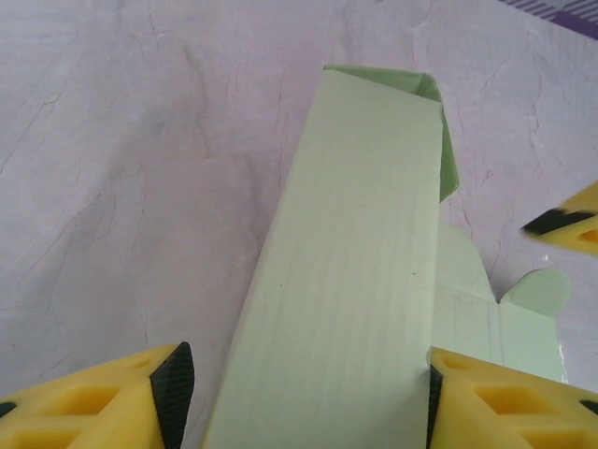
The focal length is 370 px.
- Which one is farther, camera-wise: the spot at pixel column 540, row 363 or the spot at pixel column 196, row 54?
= spot at pixel column 196, row 54
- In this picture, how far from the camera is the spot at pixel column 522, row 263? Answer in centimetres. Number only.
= 23.8
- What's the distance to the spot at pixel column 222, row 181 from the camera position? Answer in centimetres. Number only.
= 21.1
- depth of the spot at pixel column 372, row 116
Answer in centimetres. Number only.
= 10.4
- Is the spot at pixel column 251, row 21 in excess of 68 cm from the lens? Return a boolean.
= False
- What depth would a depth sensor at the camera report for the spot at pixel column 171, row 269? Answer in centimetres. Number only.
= 18.1
